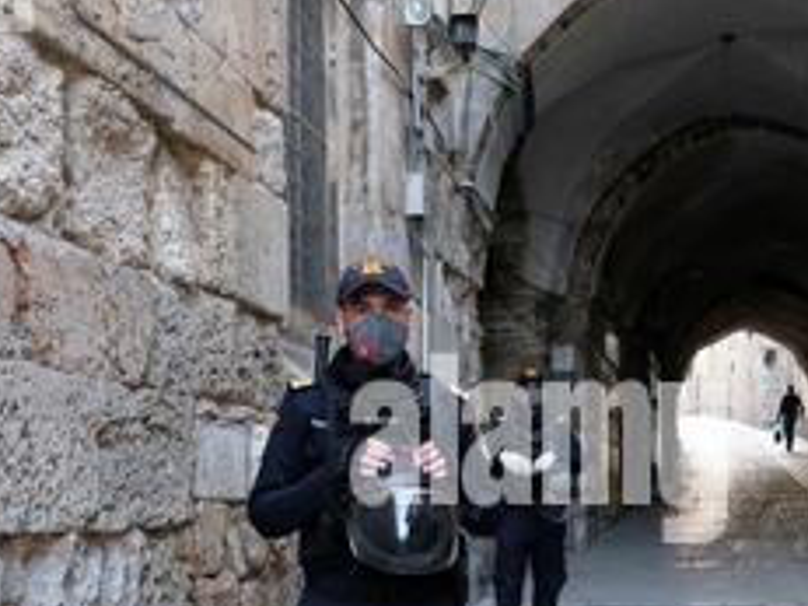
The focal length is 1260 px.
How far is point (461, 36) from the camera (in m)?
7.676
